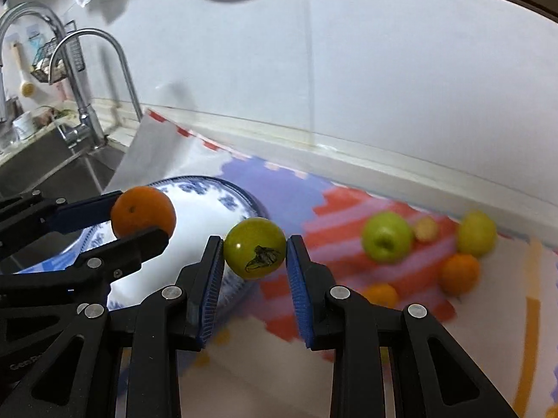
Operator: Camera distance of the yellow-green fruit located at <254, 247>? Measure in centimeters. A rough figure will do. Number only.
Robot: 11
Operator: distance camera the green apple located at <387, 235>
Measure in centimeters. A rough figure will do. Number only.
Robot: 20
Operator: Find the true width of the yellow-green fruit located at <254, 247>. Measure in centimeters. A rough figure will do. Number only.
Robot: 3
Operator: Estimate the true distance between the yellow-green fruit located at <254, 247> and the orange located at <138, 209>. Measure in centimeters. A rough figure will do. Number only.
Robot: 8
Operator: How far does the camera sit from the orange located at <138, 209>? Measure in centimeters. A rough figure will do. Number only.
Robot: 15
